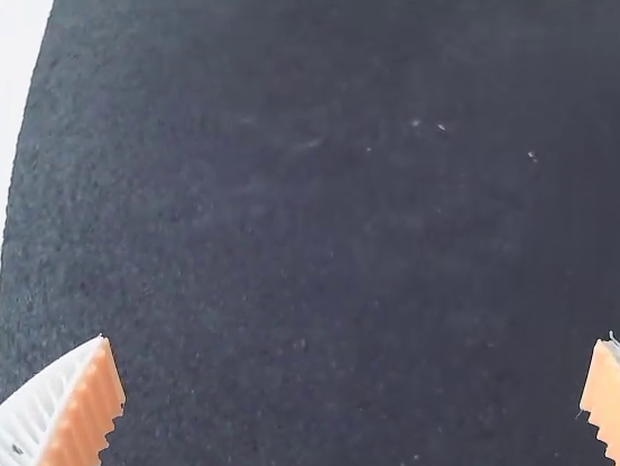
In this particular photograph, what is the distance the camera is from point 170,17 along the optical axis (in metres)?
0.455

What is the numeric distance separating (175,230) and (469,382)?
191 millimetres

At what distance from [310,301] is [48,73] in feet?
0.960

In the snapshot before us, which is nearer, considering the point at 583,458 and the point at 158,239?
the point at 583,458

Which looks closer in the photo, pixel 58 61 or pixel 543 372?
pixel 543 372

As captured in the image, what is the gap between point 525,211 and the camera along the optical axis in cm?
35.3

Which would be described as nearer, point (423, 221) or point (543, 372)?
point (543, 372)

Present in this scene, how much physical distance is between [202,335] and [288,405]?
0.206 ft

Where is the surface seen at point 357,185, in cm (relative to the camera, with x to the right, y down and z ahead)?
(2.8, -2.8, 36.9)

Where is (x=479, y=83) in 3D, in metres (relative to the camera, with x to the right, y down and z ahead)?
(0.113, -0.102, 0.398)

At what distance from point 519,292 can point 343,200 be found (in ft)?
0.380

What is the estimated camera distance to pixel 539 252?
13.42 inches

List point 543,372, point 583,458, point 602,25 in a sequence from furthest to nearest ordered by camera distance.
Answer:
point 602,25 → point 543,372 → point 583,458

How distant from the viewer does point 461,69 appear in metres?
0.405

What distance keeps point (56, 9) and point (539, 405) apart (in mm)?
501

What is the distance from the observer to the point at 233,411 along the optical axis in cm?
31.5

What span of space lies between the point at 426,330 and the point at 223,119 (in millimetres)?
190

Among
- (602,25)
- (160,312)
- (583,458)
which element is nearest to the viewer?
(583,458)

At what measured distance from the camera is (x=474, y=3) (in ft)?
1.427

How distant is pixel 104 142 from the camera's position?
403 millimetres

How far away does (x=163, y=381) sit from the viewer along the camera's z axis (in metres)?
0.325

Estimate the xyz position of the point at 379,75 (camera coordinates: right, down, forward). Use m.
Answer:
(0.046, -0.107, 0.407)

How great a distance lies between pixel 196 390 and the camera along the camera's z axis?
322 millimetres
